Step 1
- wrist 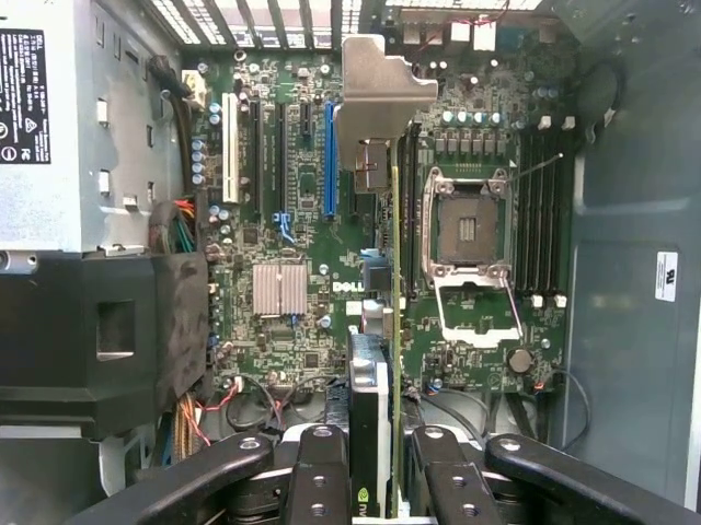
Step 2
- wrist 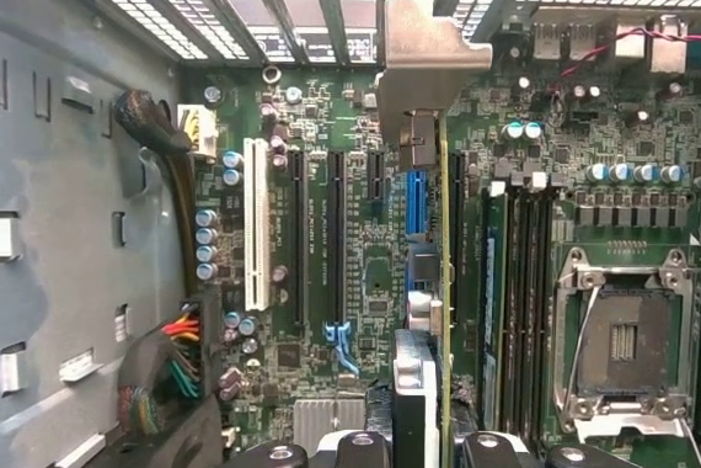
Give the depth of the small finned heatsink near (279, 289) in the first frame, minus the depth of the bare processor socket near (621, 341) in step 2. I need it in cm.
9.6
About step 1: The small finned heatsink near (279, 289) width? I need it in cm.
4.4
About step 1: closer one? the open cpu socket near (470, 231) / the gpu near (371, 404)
gpu
